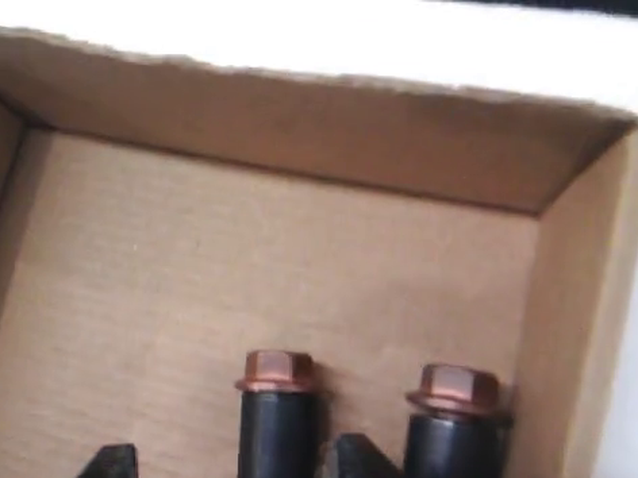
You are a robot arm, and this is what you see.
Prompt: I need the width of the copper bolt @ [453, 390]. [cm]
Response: 1.0 centimeters.

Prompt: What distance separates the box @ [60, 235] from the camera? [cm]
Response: 19.3 centimeters.

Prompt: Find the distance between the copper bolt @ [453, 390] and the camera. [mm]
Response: 142 millimeters.

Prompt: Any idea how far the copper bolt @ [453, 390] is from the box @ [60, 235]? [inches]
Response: 4.6 inches.

